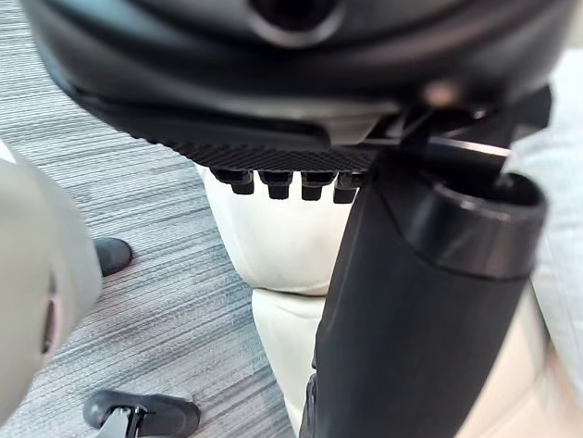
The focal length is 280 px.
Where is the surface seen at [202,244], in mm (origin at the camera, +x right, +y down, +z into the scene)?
(-189, 56, 588)

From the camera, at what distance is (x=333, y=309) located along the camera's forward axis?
6.7 cm

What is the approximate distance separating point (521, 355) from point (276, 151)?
15.93 inches

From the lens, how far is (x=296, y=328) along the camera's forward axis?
0.30m

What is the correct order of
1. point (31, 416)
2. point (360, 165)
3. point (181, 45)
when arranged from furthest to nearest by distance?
point (31, 416) > point (360, 165) > point (181, 45)

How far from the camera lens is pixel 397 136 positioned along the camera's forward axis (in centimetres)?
5.2

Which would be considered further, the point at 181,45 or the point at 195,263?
the point at 195,263

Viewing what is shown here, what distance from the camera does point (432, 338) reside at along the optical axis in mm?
48

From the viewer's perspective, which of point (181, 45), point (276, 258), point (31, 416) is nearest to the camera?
point (181, 45)

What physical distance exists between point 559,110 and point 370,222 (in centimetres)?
31.2

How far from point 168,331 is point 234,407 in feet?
0.69

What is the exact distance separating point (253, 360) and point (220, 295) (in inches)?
6.18

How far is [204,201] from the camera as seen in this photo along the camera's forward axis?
0.60 m

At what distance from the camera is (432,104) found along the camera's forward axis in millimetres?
44

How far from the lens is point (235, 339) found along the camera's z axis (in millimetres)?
578

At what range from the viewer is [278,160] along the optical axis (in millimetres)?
72

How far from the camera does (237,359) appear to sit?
572mm

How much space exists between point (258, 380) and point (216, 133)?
2.105 ft

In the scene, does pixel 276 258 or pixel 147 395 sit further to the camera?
pixel 147 395

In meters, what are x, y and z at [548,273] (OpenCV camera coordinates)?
(0.277, 0.059, 0.281)

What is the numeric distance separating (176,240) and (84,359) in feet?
0.85

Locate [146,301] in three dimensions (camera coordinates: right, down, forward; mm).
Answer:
(-281, 160, 538)
